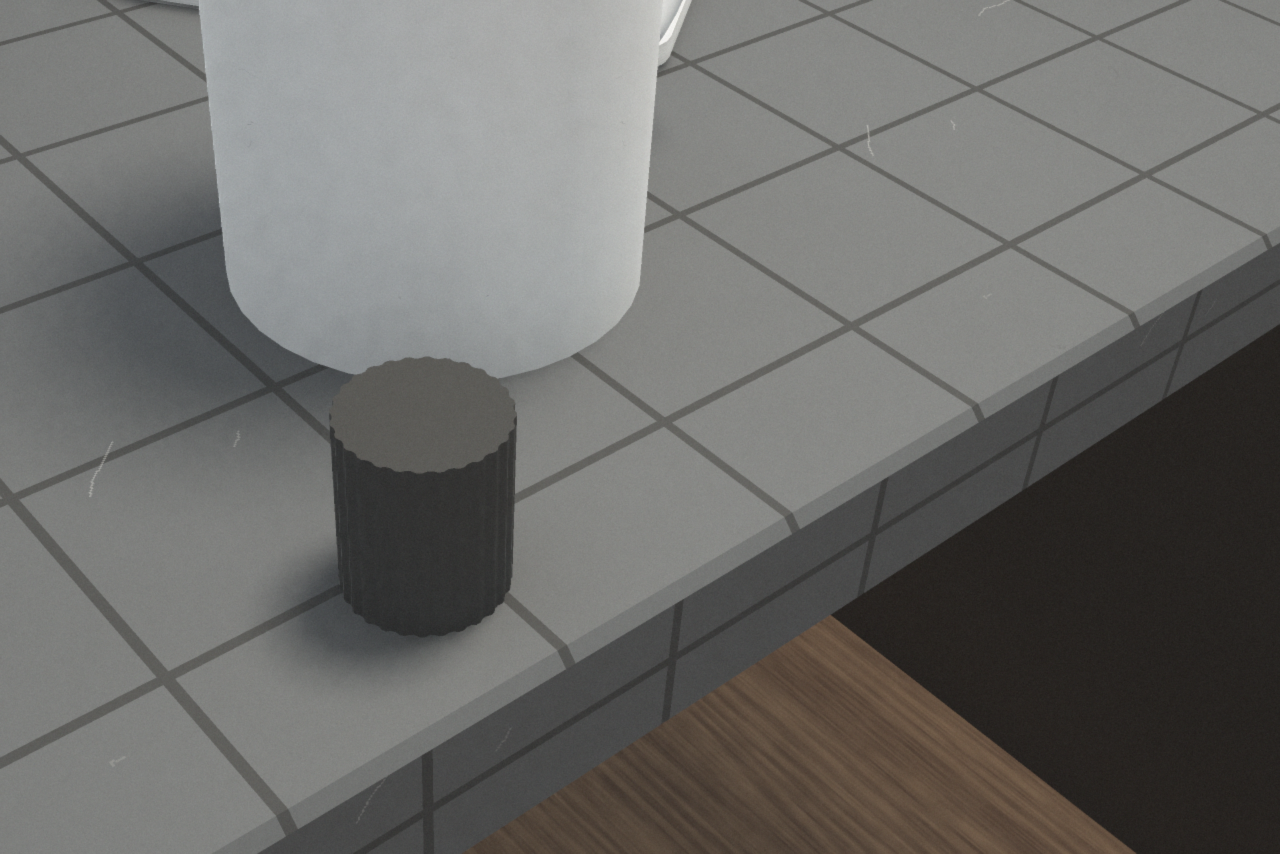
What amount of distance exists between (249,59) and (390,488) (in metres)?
0.075

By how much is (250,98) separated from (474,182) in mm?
36

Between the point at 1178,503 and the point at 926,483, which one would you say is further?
the point at 1178,503

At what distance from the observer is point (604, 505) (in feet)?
0.829

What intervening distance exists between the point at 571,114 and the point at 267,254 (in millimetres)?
55

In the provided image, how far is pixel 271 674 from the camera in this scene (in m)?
0.222

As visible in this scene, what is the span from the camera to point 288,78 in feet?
0.799

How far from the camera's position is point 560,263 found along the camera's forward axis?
267 millimetres

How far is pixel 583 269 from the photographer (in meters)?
0.272

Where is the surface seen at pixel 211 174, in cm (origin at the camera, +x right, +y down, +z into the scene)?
(-8.1, -4.8, 31.8)

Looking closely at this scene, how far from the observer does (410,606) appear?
0.741 ft

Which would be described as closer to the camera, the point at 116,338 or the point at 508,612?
the point at 508,612

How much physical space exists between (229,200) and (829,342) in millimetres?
103

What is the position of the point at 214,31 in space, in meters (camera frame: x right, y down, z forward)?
(-0.064, -0.059, 0.252)

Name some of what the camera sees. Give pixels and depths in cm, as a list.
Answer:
- cap [424,494]: 21.3 cm

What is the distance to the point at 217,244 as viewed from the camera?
0.300m

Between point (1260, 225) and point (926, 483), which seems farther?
point (1260, 225)

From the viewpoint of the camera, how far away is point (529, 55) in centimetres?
24.0
